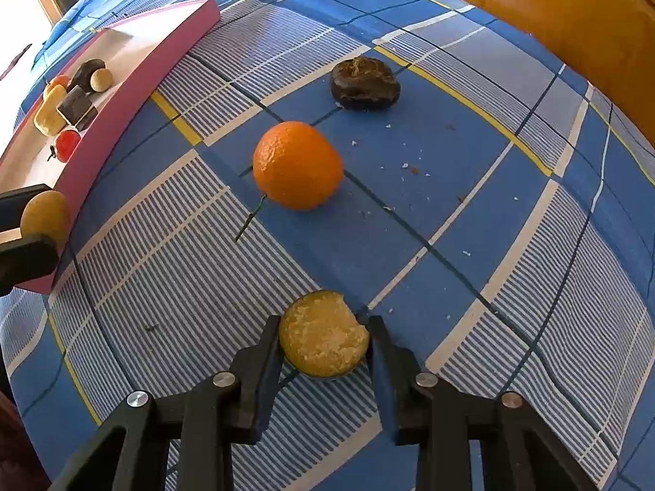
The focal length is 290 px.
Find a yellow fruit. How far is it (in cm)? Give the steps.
Position in the image: (323, 340)
Opposite edges: (288, 360), (353, 313)
Size in pixels = sqrt((353 - 288)^2 + (360 - 313)^2) = 80 px
Physical size: about 2.9 cm
Depth = focal length * physical size / size in pixels = 290 * 2.9 / 80 = 10.5 cm
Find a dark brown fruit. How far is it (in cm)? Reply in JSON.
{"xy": [363, 82], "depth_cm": 15.2}
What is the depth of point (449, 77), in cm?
18.2
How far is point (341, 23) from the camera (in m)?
0.208
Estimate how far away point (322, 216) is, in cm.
14.5
